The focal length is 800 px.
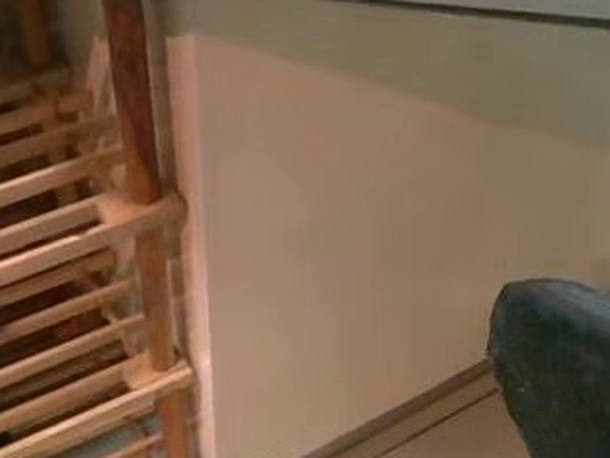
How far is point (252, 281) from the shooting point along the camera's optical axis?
0.61 meters

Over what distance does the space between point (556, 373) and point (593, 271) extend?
0.90 m

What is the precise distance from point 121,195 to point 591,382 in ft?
1.55

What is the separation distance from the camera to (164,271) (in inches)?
22.65

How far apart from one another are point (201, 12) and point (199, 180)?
120 millimetres

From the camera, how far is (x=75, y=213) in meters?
0.53

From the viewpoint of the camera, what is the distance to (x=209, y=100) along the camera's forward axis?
0.47 meters

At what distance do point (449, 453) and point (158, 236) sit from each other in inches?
18.77

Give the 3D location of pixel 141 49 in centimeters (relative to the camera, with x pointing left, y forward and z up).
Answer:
(9.4, 44.6, 10.3)

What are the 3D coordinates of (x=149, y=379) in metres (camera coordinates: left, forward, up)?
(0.133, 0.663, -0.128)

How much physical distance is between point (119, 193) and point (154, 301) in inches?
4.20

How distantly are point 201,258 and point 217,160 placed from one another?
0.277 ft

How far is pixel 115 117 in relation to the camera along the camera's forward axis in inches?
19.34

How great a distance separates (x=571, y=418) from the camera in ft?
0.29

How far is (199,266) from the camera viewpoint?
0.56 meters

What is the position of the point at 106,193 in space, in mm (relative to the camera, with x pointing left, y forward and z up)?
(139, 538, 24)

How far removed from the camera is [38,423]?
679 millimetres

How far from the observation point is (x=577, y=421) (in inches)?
3.42
